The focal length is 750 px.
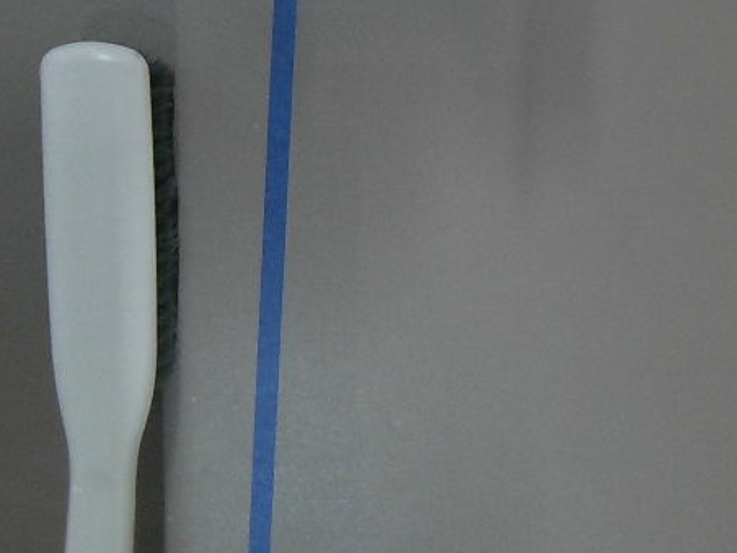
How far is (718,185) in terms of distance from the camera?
337 mm

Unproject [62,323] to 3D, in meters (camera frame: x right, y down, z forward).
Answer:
(-0.117, 0.018, 0.297)

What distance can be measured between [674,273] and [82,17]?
0.283 m

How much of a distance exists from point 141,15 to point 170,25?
0.041ft

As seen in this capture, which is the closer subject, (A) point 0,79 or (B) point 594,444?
(A) point 0,79

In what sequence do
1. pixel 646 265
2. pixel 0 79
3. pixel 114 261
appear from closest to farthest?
pixel 114 261 → pixel 0 79 → pixel 646 265

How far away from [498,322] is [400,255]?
2.15 inches

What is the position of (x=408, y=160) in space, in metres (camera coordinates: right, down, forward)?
(0.018, -0.051, 0.330)

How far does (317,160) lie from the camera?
1.079ft

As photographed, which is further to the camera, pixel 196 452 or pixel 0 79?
pixel 196 452

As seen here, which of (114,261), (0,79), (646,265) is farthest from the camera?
(646,265)

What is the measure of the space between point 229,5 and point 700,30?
0.683ft

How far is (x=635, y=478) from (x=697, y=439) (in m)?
0.035

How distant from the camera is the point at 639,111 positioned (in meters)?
0.331

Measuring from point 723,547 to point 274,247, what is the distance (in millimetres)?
259

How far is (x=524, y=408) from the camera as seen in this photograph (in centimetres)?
35.0

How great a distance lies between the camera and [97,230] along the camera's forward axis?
29.2 cm

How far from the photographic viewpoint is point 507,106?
0.328 meters

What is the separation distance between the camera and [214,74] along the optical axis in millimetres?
322

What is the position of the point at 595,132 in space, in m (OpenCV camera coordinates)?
(0.102, -0.064, 0.332)

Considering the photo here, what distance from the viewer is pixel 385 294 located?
1.114 feet

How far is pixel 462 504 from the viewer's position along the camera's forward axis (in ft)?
1.168

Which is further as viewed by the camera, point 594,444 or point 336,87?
point 594,444
